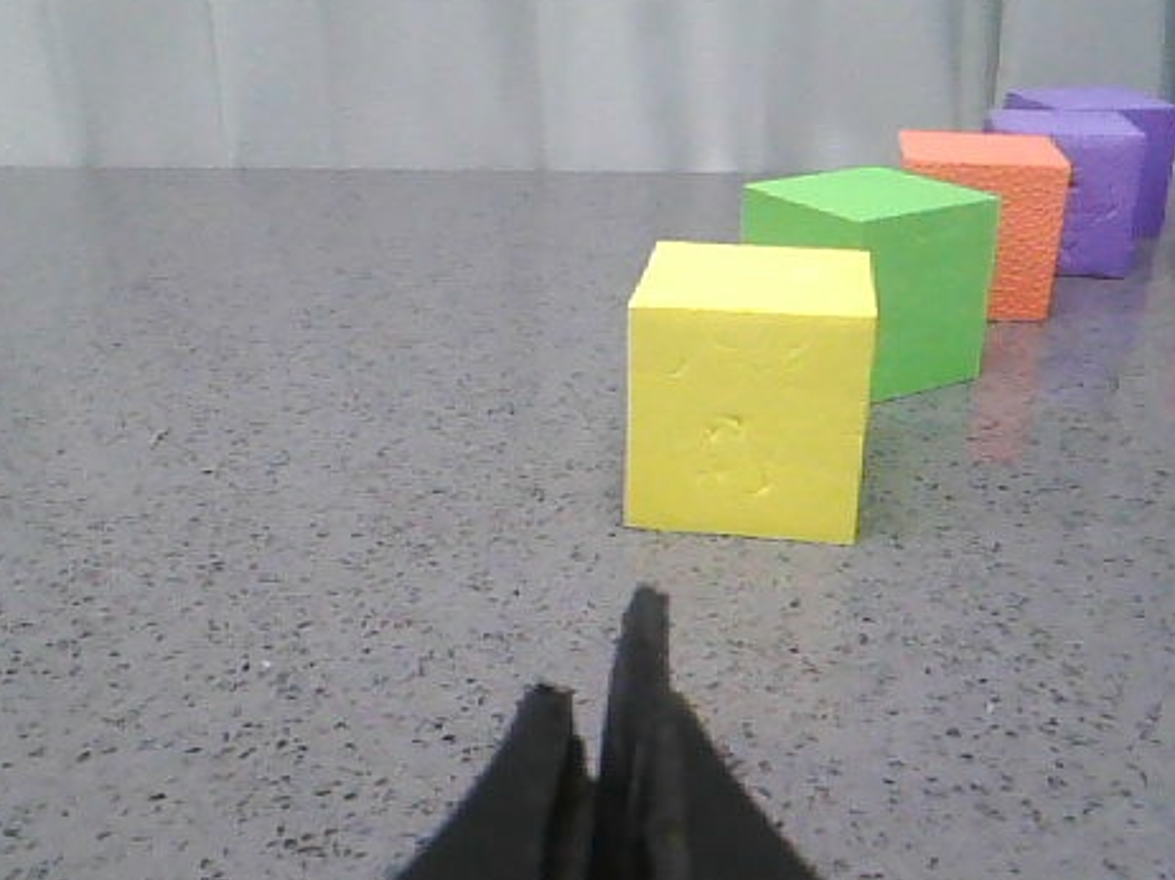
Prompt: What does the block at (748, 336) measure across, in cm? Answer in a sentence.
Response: The real-world width of the block at (748, 336) is close to 5.9 cm.

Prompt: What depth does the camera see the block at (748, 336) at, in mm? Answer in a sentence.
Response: The block at (748, 336) lies at roughly 302 mm from the camera.

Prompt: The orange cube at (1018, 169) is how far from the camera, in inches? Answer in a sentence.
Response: Looking through the camera, the orange cube at (1018, 169) is about 18.1 in away.

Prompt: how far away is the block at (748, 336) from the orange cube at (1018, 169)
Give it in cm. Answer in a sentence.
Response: Taking depth into account, the orange cube at (1018, 169) and the block at (748, 336) are 21.2 cm apart.

